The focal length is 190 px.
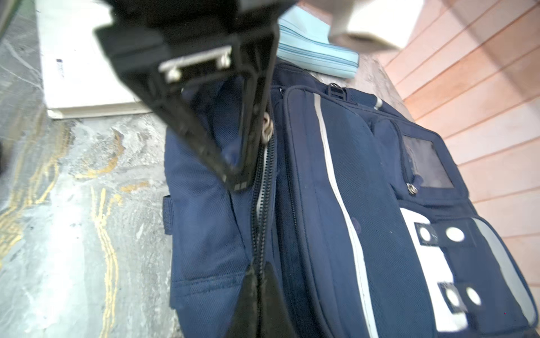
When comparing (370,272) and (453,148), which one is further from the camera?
(453,148)

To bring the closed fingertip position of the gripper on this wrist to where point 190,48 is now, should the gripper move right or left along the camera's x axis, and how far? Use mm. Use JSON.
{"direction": "left", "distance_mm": 22}

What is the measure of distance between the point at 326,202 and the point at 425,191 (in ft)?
0.630

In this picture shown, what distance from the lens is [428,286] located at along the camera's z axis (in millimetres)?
171

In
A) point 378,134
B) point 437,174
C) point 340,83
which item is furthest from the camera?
point 340,83

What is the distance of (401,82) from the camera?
0.533 metres

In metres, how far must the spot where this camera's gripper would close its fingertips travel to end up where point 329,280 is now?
0.058

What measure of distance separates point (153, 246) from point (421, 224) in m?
0.276

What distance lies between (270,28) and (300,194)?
3.99 inches

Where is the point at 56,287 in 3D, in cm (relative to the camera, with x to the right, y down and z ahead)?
(-13.8, 7.9, 13.0)

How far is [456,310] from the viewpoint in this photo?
170 mm

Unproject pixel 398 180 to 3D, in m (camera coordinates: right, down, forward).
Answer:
(0.173, 0.017, 0.232)

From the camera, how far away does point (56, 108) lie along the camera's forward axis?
0.534ft

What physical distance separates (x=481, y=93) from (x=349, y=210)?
502 millimetres

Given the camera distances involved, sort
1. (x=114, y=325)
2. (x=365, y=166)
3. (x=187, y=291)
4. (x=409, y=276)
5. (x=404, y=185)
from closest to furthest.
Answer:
(x=187, y=291)
(x=114, y=325)
(x=409, y=276)
(x=365, y=166)
(x=404, y=185)

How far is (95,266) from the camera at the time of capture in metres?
0.142

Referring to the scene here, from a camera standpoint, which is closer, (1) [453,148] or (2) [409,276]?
(2) [409,276]

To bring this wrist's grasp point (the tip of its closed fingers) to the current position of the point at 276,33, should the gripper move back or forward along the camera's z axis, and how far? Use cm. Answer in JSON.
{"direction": "back", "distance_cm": 2.3}

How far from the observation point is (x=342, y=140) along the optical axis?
0.197 metres

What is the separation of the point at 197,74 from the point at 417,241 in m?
0.251

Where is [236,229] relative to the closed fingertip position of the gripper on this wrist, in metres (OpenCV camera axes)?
(-0.012, -0.014, 0.022)

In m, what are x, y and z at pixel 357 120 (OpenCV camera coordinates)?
(0.119, -0.049, 0.225)

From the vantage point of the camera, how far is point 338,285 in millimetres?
123

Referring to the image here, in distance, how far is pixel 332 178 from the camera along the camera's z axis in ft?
0.543

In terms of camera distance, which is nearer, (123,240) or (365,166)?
(123,240)

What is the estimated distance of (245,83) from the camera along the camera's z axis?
0.082 m

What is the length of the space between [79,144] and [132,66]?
0.526 ft
